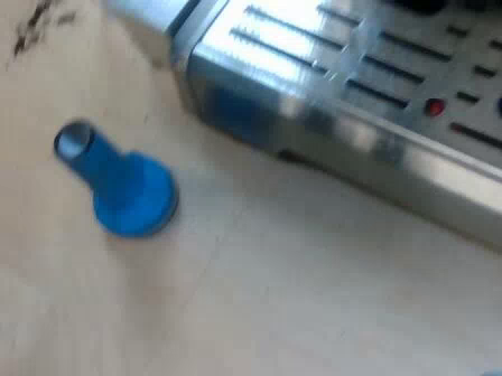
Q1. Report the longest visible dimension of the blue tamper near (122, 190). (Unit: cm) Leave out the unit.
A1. 7.4

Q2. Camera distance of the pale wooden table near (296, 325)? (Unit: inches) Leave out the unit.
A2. 14.7

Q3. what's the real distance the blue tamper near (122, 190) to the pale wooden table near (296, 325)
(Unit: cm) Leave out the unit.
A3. 12.6

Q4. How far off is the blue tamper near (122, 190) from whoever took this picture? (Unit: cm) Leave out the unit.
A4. 39.1

